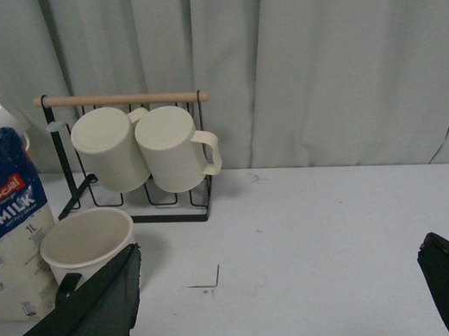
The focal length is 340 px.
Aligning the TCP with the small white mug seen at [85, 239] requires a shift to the left.
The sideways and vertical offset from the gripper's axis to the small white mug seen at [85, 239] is 193 millimeters to the left and 212 millimeters down.
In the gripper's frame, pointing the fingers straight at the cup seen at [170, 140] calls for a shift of 92 millimeters to the left and 110 millimeters down.
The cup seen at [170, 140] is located 334 millimeters from the end effector's fingertips.
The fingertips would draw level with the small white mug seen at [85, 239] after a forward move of 238 millimeters.
